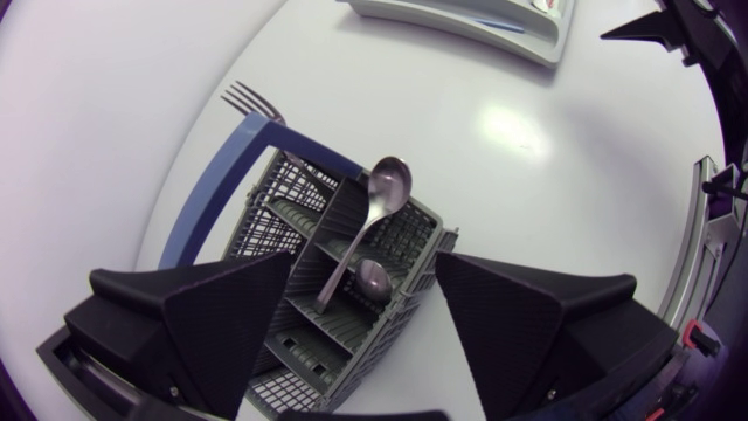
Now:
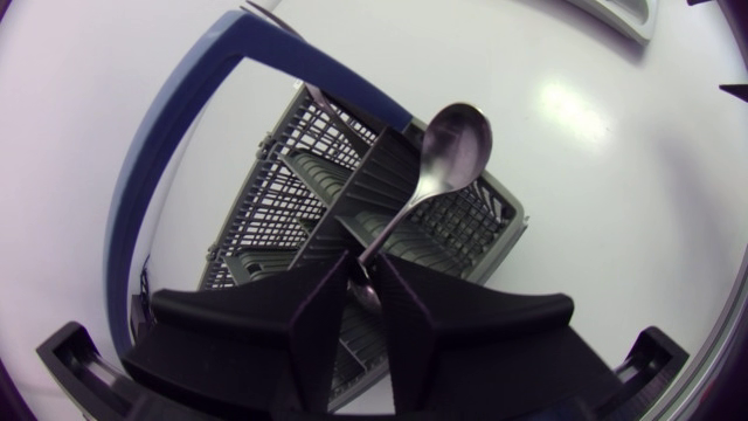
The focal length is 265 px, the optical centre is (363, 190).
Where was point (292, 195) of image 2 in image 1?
[272, 235]
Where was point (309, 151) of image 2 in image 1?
[284, 198]
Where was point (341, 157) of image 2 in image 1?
[309, 201]
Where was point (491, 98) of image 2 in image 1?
[424, 140]
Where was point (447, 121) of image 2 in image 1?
[382, 169]
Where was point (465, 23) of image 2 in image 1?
[400, 78]
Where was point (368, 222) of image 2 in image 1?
[338, 246]
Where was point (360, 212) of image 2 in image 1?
[331, 239]
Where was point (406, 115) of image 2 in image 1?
[358, 167]
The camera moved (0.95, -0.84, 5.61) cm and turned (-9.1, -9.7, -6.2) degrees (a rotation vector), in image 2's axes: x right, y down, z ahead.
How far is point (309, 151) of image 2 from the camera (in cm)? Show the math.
Same point in image 1: (284, 198)
Lens distortion: small
Corrected for the turn = (284, 198) rotated by (9.1, 9.7, 6.2) degrees = (332, 150)
Disparity in x = 332 - 309 = 23 px
Pixels from centre = 332 - 363 = -31 px
Depth = (focal length × move right - pixels from centre × move ahead) / disparity = (265 × 0.95 - (-31) × 5.61) / 23 = (251.75 - (-173.91)) / 23 = 425.66 / 23 = 18.5 cm
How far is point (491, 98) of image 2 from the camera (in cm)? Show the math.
Same point in image 1: (424, 140)
Lens distortion: too large to triangulate
Depth ≈ 21.2 cm
